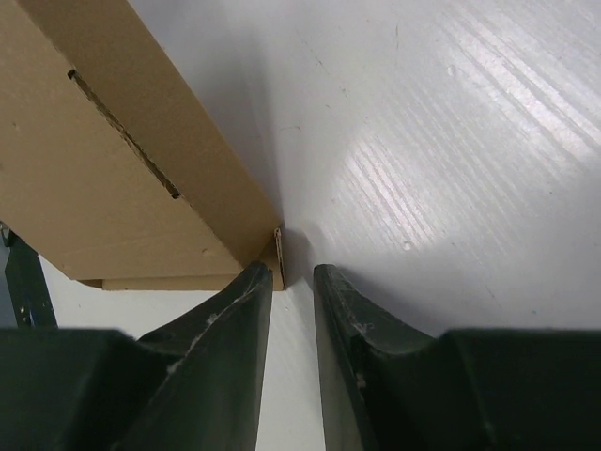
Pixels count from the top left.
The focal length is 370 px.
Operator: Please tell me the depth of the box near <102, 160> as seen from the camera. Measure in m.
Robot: 0.135 meters.
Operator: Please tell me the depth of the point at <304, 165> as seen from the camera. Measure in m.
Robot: 0.157 meters.
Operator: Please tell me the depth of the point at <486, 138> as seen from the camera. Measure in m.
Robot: 0.111 meters.
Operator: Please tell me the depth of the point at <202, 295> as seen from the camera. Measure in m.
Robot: 0.212 meters.
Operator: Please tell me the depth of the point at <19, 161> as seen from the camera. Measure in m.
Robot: 0.170 meters.
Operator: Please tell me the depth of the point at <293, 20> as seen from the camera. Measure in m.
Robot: 0.156 meters.
